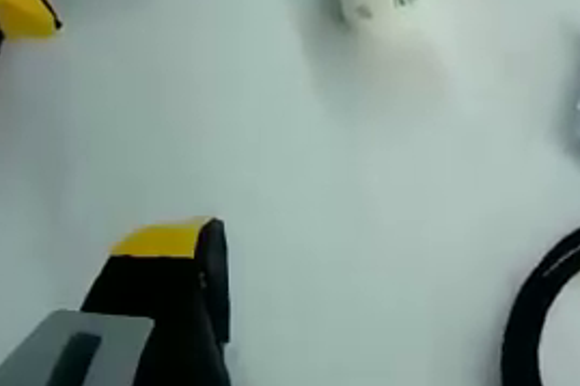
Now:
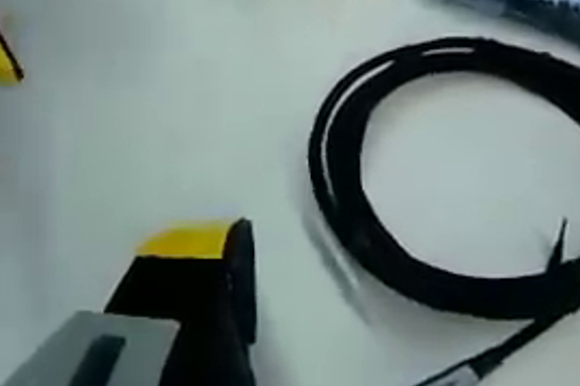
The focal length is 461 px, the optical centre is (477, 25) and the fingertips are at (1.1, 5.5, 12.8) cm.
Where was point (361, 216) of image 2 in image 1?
out of view
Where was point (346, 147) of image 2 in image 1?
[525, 340]
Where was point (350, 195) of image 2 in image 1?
out of view
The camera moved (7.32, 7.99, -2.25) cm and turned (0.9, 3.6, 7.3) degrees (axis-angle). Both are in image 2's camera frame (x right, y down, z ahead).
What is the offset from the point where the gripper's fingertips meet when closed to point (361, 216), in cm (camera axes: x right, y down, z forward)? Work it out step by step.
Match in image 1: out of view, so can't triangulate
Depth ≈ 13.6 cm
Right of the camera ≈ -3.8 cm
Down from the camera ≈ 6.2 cm
Offset = (right, down, depth) - fingertips = (-3.8, 6.2, 13.6) - (1.1, 5.5, 12.8) = (-4.9, 0.7, 0.8) cm
Between the fingers? maybe
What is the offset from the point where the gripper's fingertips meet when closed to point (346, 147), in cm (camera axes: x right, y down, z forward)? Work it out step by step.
Match in image 1: (525, 340)
Lens distortion: too large to triangulate
Depth ≈ 15.7 cm
Right of the camera ≈ -4.8 cm
Down from the camera ≈ 4.4 cm
Offset = (right, down, depth) - fingertips = (-4.8, 4.4, 15.7) - (1.1, 5.5, 12.8) = (-5.9, -1.1, 2.9) cm
Between the fingers? no
